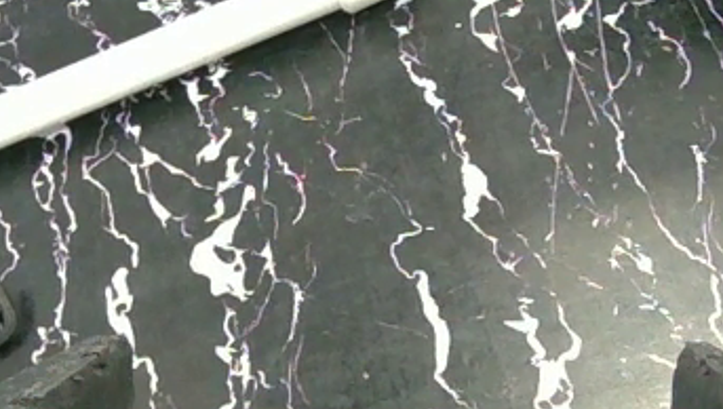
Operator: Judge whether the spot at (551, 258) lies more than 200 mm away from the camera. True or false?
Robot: True
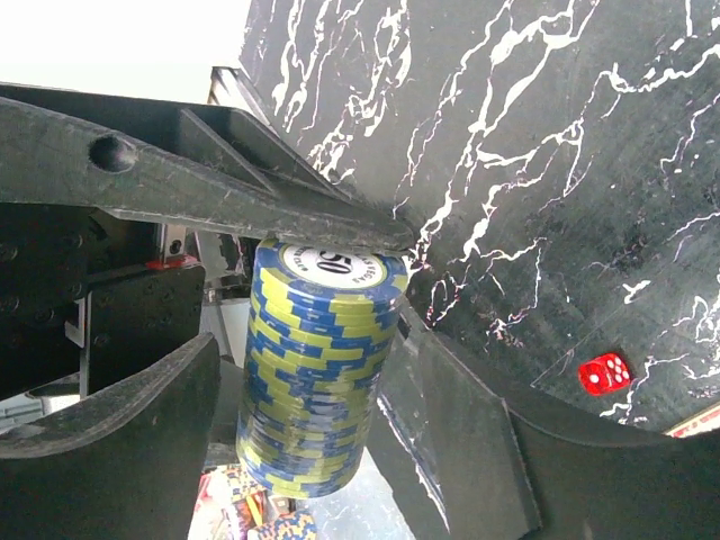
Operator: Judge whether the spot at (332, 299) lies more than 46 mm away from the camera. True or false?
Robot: True
